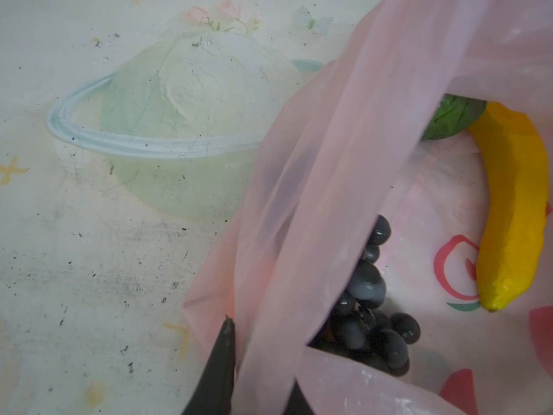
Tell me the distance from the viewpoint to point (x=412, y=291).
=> around 19.1 cm
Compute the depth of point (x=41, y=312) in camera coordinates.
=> around 14.2 cm
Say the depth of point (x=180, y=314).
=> around 15.8 cm
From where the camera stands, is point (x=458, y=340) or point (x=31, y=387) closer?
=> point (x=31, y=387)
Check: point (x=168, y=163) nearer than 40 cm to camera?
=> yep
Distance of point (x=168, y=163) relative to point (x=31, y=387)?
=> around 16.3 cm
